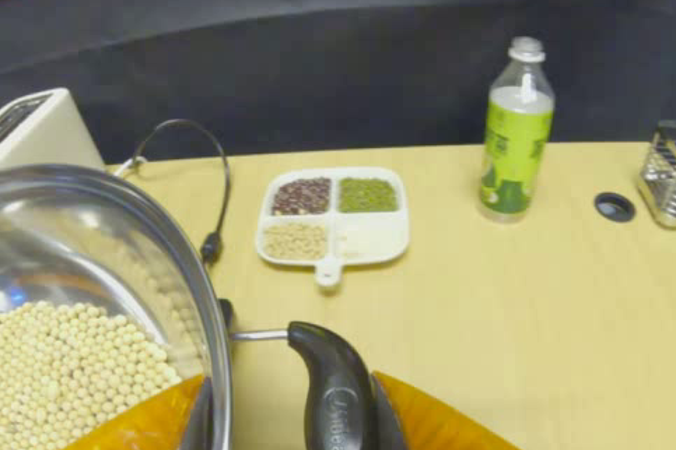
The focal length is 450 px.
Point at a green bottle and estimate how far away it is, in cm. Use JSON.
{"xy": [519, 111], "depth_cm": 36.8}
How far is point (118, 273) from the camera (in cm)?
20.8
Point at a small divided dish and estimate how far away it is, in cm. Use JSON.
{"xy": [364, 234], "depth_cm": 45.6}
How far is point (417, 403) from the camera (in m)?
0.111
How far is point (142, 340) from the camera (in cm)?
19.5
